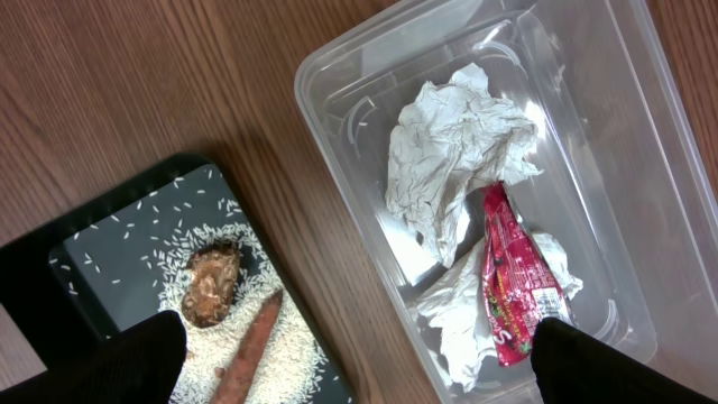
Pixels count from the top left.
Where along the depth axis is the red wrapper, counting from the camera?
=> 27.2 cm
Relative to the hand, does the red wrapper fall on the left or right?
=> right
